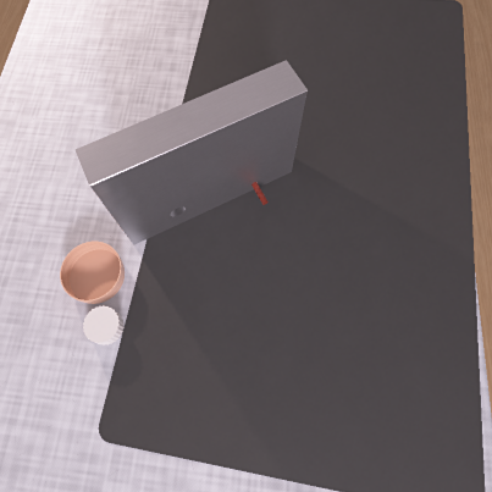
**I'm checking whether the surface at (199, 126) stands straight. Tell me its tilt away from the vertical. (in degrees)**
90°

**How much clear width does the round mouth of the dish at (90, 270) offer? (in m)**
0.059 m

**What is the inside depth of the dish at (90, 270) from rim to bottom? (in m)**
0.019 m

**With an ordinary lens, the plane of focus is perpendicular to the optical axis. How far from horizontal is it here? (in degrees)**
19°

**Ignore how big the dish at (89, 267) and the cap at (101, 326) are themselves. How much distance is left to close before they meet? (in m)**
0.006 m

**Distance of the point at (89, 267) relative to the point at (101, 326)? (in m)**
0.068 m

